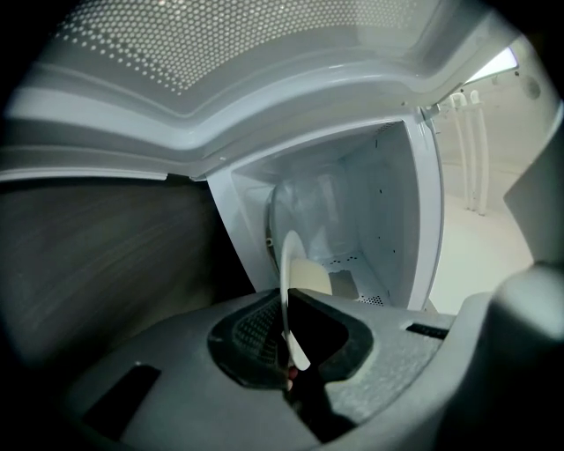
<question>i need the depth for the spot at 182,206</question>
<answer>0.111 metres</answer>
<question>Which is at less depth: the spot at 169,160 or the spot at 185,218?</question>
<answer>The spot at 169,160</answer>
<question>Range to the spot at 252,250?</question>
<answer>0.148 metres</answer>
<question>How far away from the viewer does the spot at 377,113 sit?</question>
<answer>0.076 metres</answer>
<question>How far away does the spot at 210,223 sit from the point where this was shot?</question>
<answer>0.142 metres</answer>
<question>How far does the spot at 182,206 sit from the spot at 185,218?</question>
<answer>0.012 metres</answer>
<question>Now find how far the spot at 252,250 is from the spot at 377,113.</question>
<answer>0.180 metres</answer>
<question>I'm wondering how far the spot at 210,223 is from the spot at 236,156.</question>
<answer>0.081 metres</answer>
